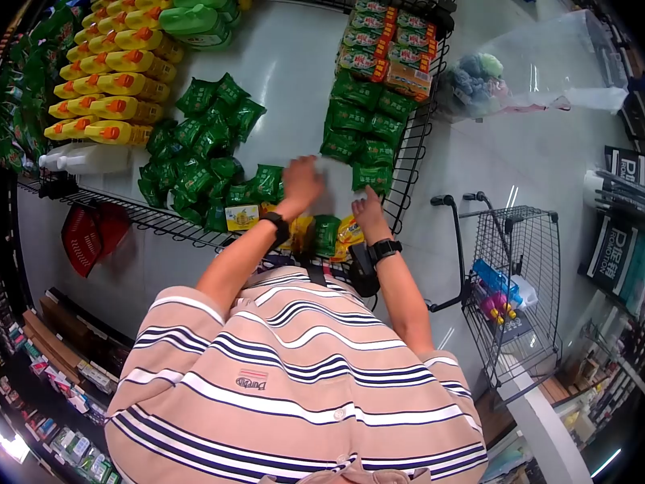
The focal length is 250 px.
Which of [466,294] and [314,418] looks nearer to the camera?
[314,418]

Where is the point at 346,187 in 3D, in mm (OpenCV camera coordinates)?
(67, -149, 669)

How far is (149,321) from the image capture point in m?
0.224

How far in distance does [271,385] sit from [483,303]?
3.655 ft

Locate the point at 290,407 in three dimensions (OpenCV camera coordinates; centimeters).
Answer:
(-2.5, 14.0, 17.4)

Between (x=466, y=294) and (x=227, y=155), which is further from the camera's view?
(x=466, y=294)

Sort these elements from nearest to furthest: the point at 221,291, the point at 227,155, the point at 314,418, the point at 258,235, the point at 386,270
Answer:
the point at 314,418 < the point at 221,291 < the point at 258,235 < the point at 386,270 < the point at 227,155

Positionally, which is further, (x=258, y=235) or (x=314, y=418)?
(x=258, y=235)

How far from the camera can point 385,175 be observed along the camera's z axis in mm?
614

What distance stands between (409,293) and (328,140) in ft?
1.323

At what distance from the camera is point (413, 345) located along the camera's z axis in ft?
1.200

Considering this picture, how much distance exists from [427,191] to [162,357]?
1481 mm

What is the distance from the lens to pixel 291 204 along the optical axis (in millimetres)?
489

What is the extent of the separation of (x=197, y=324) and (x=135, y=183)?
25.18 inches

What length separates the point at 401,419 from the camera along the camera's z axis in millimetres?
178

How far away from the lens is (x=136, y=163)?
23.43 inches

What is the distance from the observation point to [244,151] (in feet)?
2.055

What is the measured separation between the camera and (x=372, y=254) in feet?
1.622

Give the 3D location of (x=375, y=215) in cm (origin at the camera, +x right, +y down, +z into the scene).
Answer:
(11.4, -5.7, 51.9)

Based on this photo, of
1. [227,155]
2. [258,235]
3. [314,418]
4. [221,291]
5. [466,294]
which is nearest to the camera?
[314,418]

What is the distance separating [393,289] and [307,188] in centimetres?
26.8

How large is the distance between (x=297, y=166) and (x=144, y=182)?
0.479 metres

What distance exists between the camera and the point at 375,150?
0.591 m
